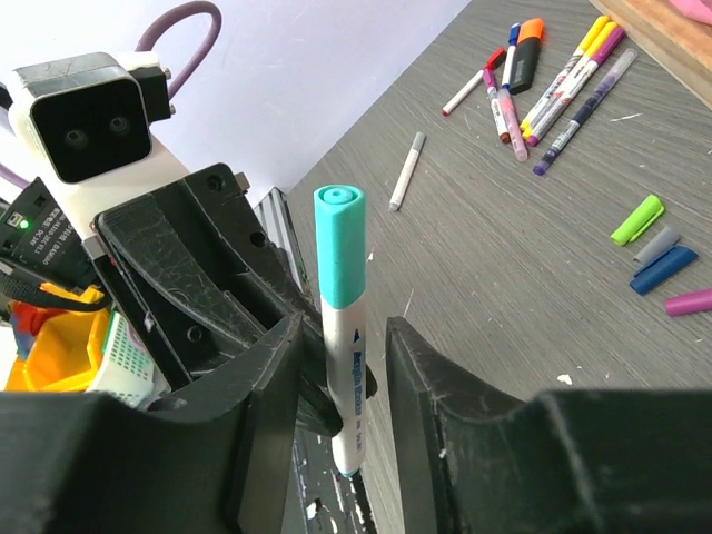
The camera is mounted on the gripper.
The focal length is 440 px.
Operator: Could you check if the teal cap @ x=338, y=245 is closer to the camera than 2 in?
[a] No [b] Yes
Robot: a
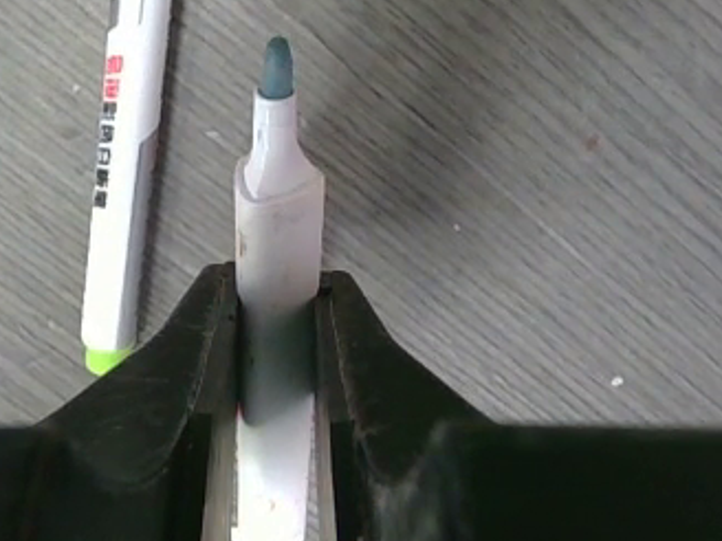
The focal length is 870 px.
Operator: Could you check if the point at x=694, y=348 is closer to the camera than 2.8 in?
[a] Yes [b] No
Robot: b
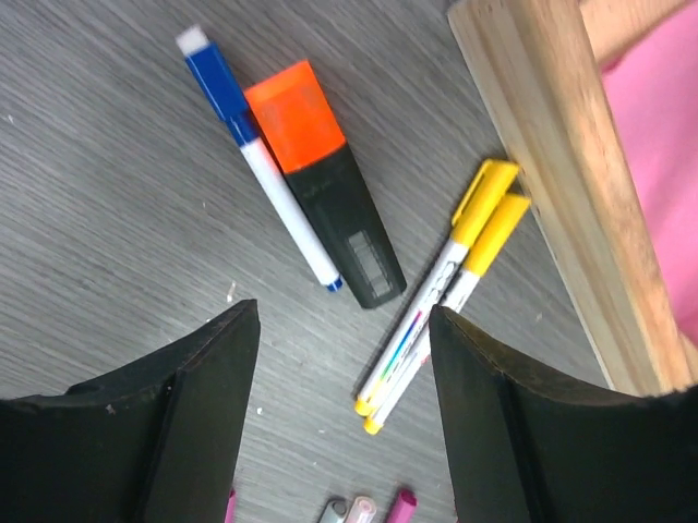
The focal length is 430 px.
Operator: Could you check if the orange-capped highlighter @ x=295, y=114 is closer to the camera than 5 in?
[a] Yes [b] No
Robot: b
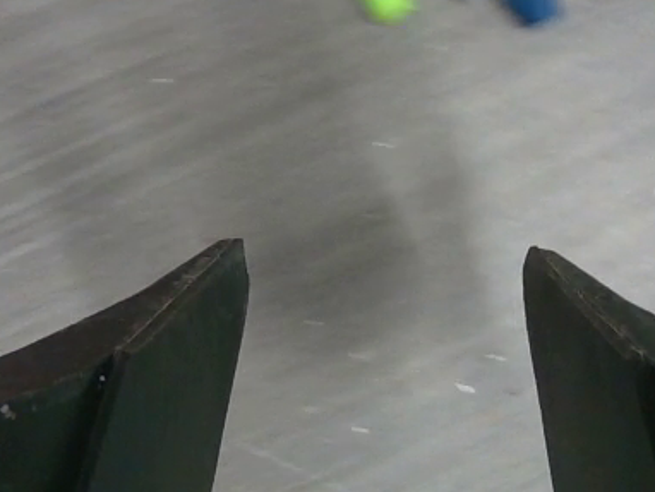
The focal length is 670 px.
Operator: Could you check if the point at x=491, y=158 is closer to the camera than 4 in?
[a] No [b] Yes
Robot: a
